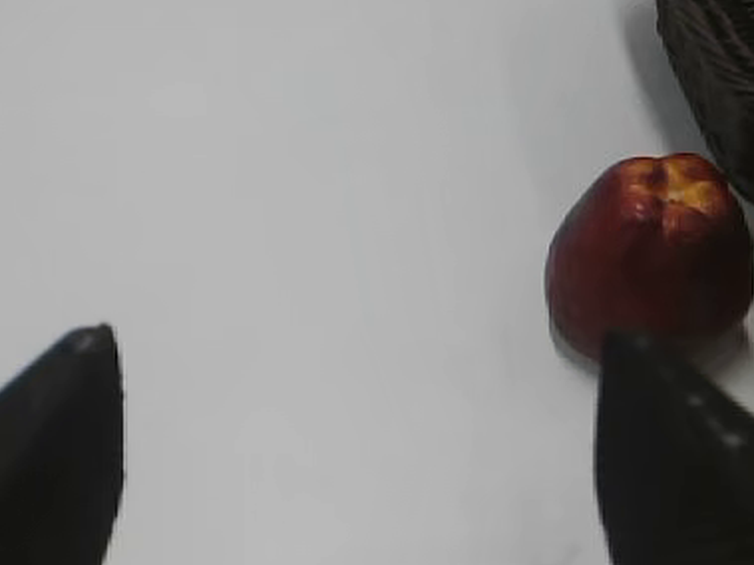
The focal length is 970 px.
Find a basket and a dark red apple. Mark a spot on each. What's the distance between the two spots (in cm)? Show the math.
Basket: at (723, 78), depth ≈ 37.1 cm
Dark red apple: at (651, 253), depth ≈ 34.8 cm
Offset across the image ≈ 7.2 cm
Depth offset = 37.1 − 34.8 = 2.3 cm
Straight-line distance = √(offset across the image² + depth offset²) = √(7.2² + 2.3²) = 7.6 cm
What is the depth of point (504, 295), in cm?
41.6
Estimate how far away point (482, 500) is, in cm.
35.8
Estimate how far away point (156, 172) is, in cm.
48.2
